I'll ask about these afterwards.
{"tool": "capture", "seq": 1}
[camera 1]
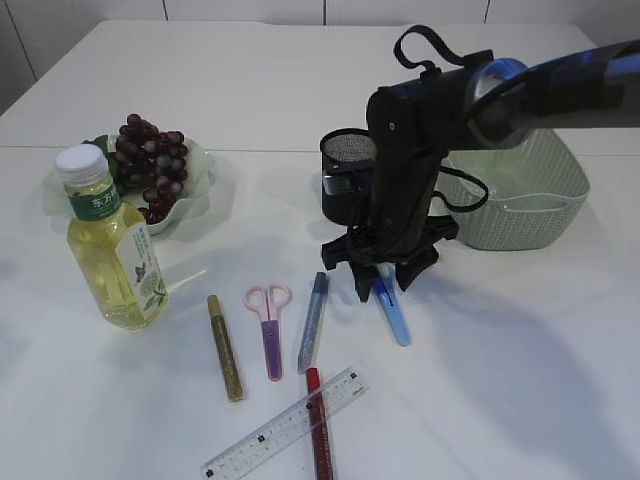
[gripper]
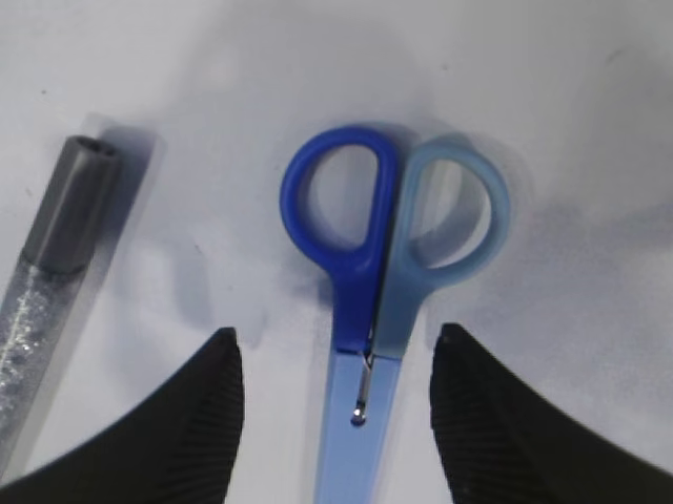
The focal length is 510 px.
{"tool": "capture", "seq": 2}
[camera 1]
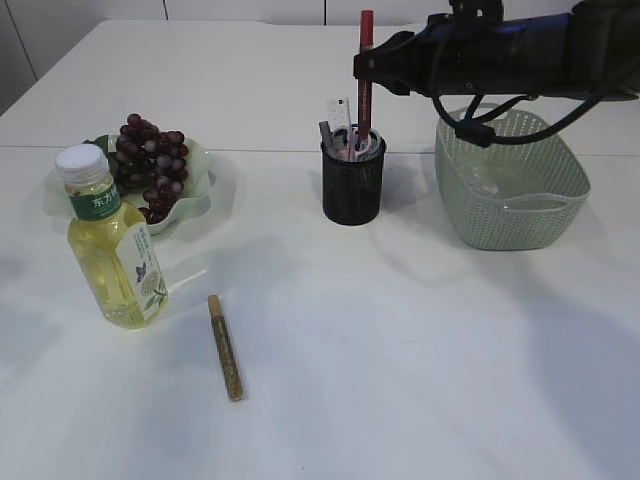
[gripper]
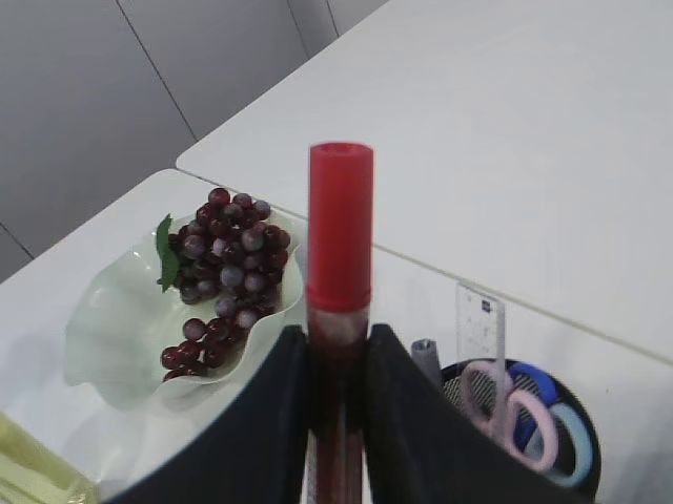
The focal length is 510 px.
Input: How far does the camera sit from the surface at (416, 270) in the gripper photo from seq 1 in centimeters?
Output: 12.3
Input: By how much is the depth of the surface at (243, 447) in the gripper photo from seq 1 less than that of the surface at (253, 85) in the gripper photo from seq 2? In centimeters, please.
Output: 119.5
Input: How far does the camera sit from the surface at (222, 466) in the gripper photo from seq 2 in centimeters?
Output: 6.7
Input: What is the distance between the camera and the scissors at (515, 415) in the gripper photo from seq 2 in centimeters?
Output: 22.7
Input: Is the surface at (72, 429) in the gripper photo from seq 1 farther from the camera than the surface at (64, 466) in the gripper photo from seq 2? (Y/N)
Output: N
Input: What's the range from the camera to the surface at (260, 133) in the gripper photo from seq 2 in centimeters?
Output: 76.4
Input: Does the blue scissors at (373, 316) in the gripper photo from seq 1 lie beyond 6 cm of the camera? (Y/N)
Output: Y
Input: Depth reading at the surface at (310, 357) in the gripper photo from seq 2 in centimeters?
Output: 10.8
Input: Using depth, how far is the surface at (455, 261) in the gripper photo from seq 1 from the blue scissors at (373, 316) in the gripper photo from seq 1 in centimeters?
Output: 2.4
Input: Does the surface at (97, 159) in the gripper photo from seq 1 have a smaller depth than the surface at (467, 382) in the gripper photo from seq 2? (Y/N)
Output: Y
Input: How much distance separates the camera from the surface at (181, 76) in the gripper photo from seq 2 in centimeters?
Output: 118.7
